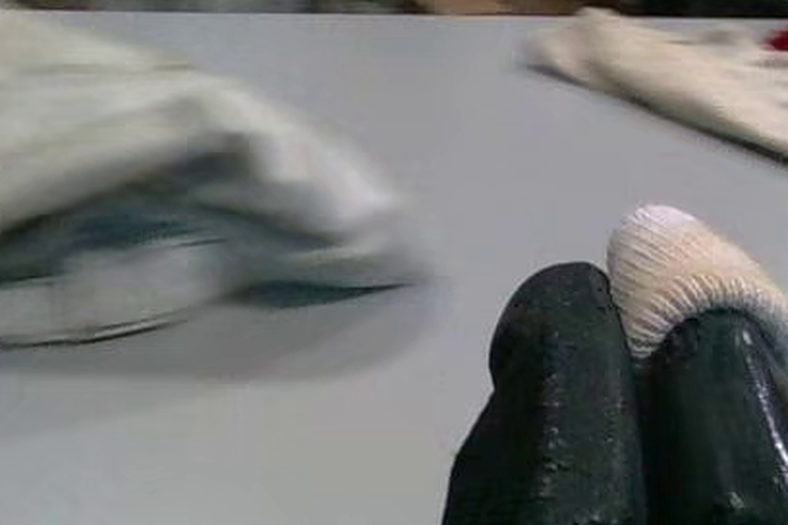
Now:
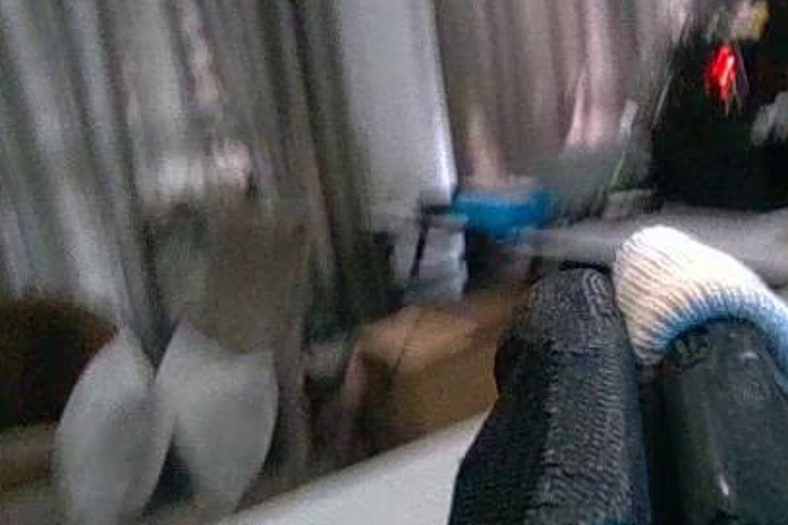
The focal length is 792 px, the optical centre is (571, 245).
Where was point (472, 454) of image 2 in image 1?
on the gripper
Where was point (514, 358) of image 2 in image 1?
on the gripper
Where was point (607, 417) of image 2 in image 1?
on the gripper
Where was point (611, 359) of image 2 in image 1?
on the gripper
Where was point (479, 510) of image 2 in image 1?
on the gripper
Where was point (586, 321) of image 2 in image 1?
on the gripper
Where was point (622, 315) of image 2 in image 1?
on the gripper
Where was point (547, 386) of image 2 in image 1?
on the gripper
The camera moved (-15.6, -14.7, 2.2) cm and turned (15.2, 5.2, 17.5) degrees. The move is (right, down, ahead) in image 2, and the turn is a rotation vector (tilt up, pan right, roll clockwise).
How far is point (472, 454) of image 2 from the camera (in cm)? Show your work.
Match in image 1: it moves with the camera, so can't triangulate
Depth by eye ≈ 7.0 cm
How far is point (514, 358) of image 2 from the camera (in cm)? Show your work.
Match in image 1: it moves with the camera, so can't triangulate
Depth by eye ≈ 8.2 cm
